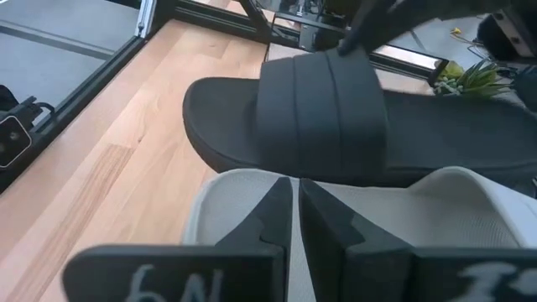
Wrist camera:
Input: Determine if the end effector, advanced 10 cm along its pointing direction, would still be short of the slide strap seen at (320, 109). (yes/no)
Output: No
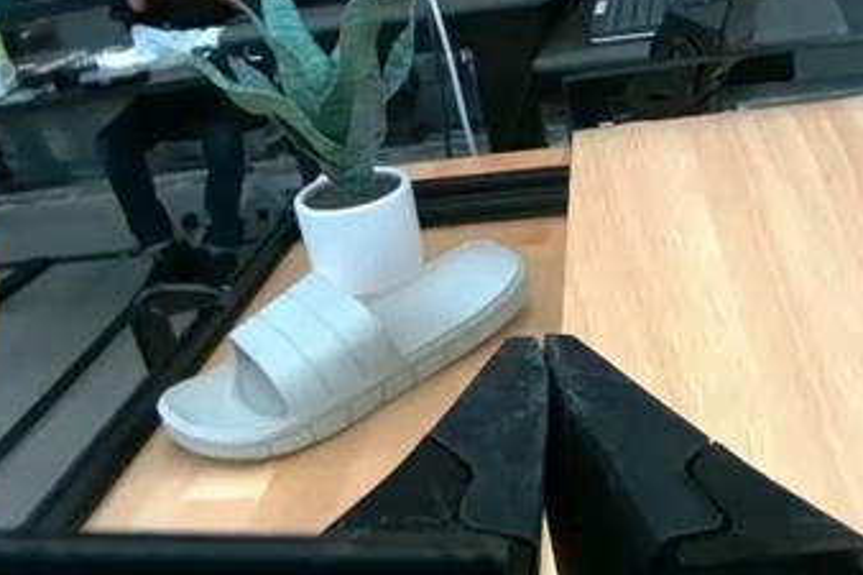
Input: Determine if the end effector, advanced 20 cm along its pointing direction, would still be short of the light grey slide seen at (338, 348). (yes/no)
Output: Yes
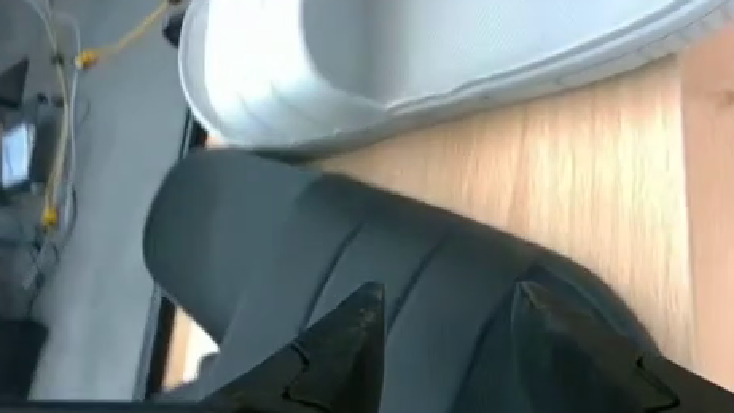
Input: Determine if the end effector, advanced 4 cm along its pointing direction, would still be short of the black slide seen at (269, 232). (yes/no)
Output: Yes
